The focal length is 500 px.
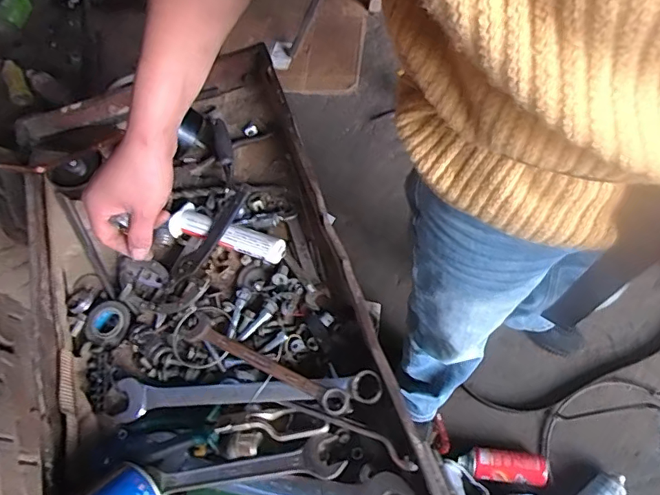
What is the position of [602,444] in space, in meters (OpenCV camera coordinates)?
(0.617, 0.446, 1.093)

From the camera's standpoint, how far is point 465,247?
0.504 metres

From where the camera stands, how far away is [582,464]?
1.069 metres

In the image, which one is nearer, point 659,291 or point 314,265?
point 314,265

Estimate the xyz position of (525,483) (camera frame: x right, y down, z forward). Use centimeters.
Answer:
(41.3, 49.6, 102.8)

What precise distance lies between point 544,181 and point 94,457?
512mm

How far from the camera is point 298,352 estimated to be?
0.574 meters

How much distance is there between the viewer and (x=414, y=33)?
0.339 meters

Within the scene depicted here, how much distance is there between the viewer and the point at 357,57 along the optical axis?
67.44 inches

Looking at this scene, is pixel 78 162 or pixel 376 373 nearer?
pixel 376 373

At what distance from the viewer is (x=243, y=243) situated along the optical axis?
610 mm

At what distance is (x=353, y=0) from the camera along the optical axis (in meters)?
1.818

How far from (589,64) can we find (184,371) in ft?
1.657

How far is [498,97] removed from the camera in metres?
0.319

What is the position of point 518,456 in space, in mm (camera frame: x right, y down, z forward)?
(411, 455, 1064)

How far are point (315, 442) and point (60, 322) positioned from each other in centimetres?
32.7

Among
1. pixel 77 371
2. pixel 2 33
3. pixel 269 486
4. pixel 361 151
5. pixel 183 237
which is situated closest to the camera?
pixel 269 486

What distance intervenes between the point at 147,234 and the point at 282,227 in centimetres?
20.6

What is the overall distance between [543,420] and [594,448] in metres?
0.119

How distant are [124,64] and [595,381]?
6.218 feet

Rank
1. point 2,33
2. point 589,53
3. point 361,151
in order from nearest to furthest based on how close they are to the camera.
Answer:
point 589,53, point 361,151, point 2,33

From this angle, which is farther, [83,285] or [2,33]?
[2,33]

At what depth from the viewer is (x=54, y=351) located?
569mm
